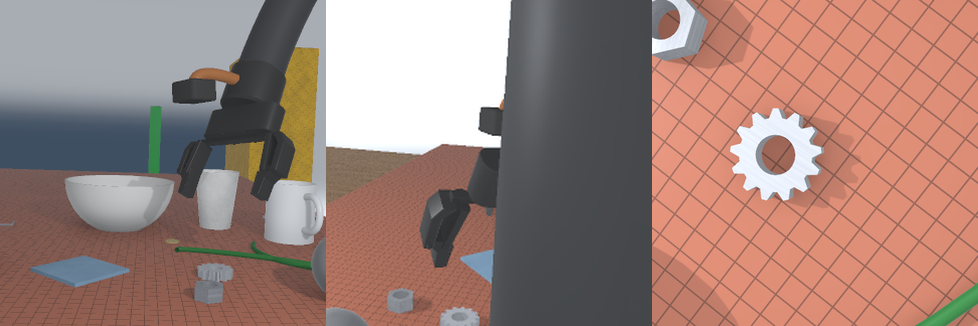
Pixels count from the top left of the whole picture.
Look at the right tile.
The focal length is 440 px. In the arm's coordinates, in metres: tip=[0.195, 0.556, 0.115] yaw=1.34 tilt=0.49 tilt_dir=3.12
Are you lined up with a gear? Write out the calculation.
Gear: pixel (754, 154)
Spot straight below the gripper: (846, 227)
Offset right in the image ~ -0.038 m
Offset up in the image ~ 0.031 m
Image right, in the arm's axes = (cos(yaw), sin(yaw)) = (cos(1.34), sin(1.34)) = (0.229, 0.973)
Image up, in the arm's axes = (-sin(yaw), cos(yaw)) = (-0.973, 0.229)
Move = offset right * image right + offset up * image up = -0.038 * (0.229, 0.973) + 0.031 * (-0.973, 0.229) = (-0.039, -0.030) m
Target = tip + move = (0.195, 0.556) + (-0.039, -0.030) = (0.156, 0.526) m
Distance to move = sqrt((-0.039)**2 + (-0.030)**2) = 0.049 m
Lined up (within 0.02 m)? 0.049 >= 0.02, so no
